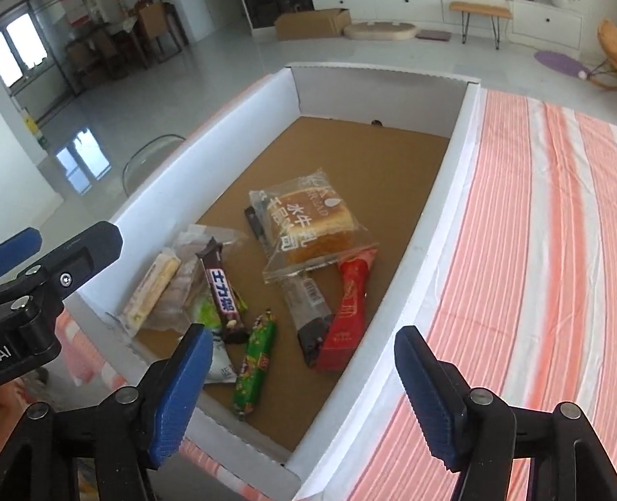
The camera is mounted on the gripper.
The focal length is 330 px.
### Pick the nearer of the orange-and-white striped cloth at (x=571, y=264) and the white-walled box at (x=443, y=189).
the white-walled box

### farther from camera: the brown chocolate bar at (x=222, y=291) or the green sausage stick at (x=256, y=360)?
the brown chocolate bar

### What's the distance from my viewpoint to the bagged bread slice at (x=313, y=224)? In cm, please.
30.9 cm

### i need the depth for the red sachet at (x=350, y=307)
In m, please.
0.279 m

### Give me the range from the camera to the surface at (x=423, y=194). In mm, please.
358 mm

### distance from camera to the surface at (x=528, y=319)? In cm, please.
24.6 cm

